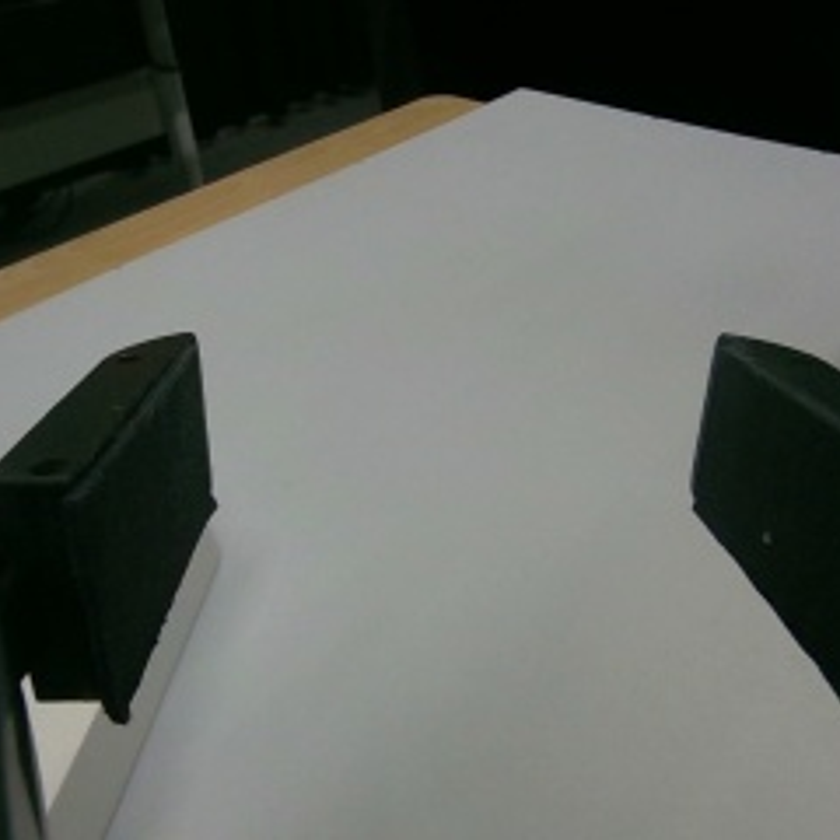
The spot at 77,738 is 3.1 centimetres above the tabletop.
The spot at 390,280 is 0.0 centimetres above the tabletop.
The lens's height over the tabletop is 21.3 centimetres.
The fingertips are 13.9 centimetres off the tabletop.
